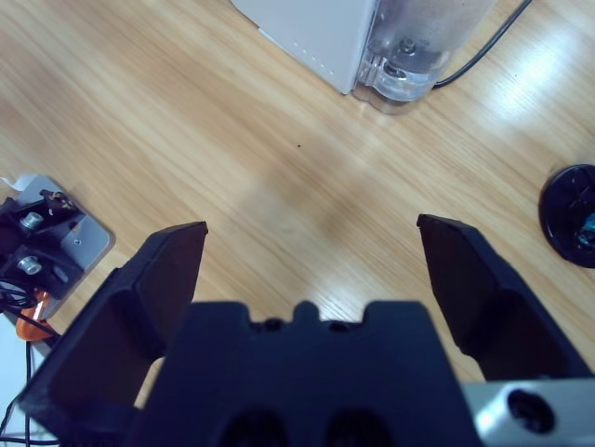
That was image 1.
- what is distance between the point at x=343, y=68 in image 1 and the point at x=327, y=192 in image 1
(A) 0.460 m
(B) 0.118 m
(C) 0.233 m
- B
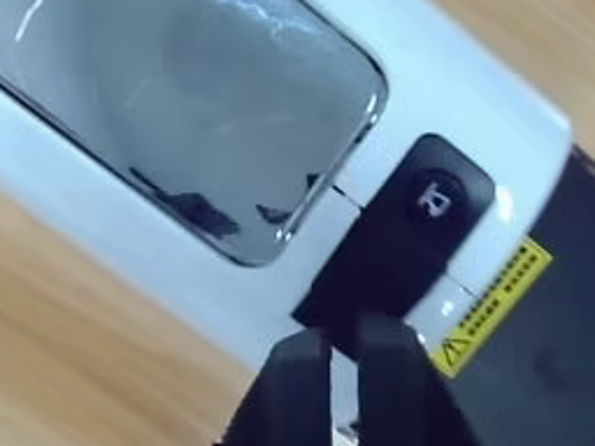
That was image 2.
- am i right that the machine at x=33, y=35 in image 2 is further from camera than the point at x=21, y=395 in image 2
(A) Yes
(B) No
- B
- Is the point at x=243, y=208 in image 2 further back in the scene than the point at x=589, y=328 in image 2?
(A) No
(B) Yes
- A
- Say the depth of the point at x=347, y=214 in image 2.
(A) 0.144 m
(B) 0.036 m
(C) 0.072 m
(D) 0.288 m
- A
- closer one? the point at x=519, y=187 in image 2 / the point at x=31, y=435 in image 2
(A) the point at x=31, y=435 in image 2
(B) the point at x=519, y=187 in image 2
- B
